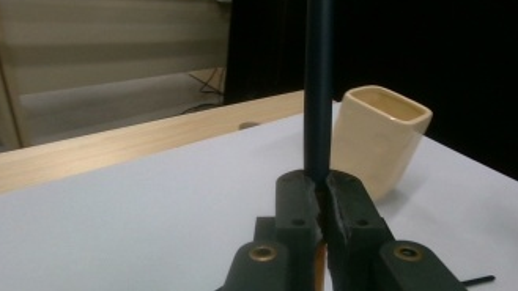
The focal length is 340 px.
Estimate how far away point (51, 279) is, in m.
0.24
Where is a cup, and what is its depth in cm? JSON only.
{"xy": [381, 123], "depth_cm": 34.4}
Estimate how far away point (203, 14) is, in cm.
160.9
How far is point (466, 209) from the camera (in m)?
0.44
